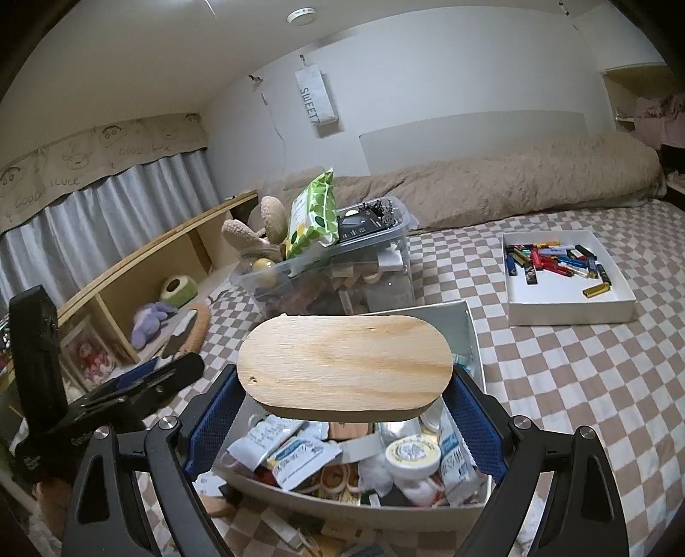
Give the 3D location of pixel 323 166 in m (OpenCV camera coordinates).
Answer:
(-0.104, -0.613, 1.160)

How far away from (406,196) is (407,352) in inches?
36.01

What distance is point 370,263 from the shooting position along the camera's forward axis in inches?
19.00

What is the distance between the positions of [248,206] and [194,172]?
0.42 metres

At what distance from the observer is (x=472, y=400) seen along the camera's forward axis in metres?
0.08

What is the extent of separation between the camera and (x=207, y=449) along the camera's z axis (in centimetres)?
6.9

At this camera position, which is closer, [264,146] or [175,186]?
[175,186]

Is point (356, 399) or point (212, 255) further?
point (212, 255)

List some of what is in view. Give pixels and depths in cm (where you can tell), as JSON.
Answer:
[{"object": "oval wooden board", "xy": [345, 372], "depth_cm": 9.9}, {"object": "open white box", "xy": [469, 326]}, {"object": "small round jar", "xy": [412, 455], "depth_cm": 19.9}]

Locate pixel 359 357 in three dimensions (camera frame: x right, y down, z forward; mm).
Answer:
(6, 25, 103)

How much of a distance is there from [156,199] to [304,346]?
133.0cm

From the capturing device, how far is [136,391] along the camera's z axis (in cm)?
10.0

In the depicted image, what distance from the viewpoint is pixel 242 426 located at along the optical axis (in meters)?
0.32

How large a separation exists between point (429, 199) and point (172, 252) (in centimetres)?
109.3

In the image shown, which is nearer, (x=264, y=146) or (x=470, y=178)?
(x=470, y=178)

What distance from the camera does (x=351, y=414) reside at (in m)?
0.09

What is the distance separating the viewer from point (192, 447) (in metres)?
0.06

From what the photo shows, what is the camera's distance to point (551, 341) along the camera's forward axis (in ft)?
1.08
